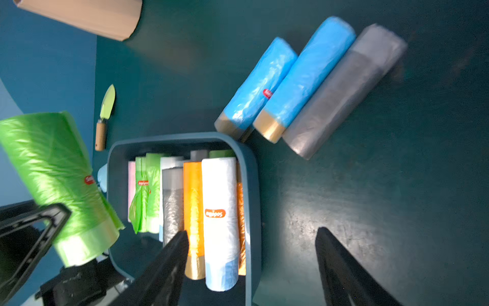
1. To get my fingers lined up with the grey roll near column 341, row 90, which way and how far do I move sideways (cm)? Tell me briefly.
Looks like 10.4 centimetres to the right.
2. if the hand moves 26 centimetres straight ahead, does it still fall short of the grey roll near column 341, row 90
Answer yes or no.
No
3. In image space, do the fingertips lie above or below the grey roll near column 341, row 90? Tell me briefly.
The fingertips appear below the grey roll near column 341, row 90 in the picture.
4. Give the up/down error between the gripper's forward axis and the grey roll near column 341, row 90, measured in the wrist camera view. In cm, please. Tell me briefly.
Moving 5.4 centimetres up aligns it.
